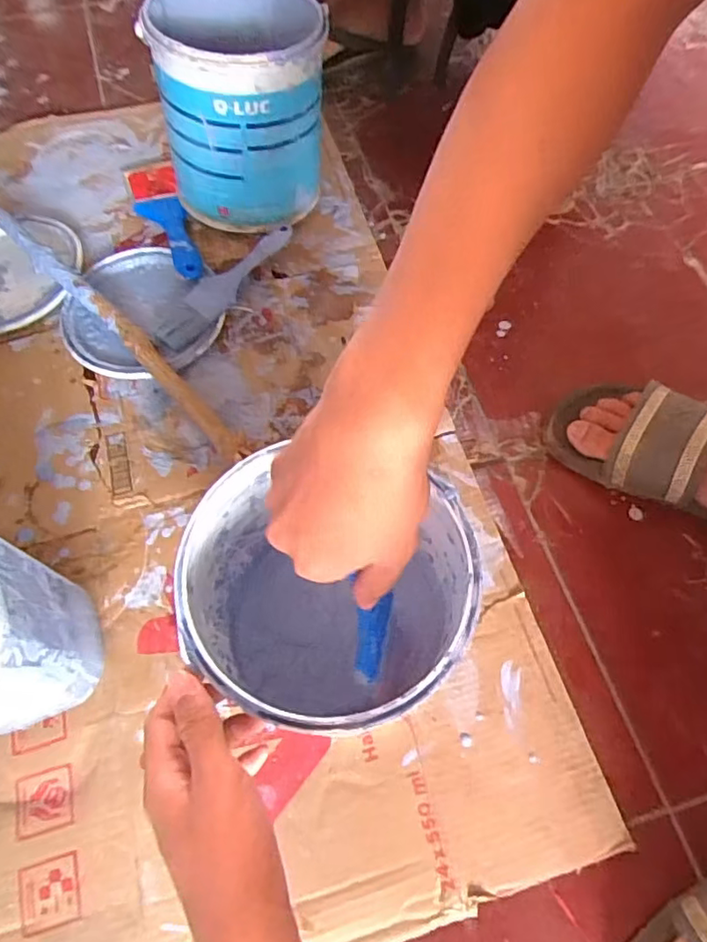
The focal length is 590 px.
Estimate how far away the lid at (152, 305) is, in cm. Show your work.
Edge pixels: (86, 368), (187, 280)
Actual span ≈ 14.7 cm
Apparent span = √((187 − 86)² + (368 − 280)²) = 134 px
Distance = focal length × actual span ÷ apparent span = 590 × 14.7 ÷ 134 = 64.7 cm
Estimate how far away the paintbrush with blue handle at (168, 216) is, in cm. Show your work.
Edge pixels: (149, 163), (187, 279)
Actual span ≈ 14.5 cm
Apparent span = √((187 − 149)² + (279 − 163)²) = 122 px
Distance = focal length × actual span ÷ apparent span = 590 × 14.5 ÷ 122 = 70.1 cm
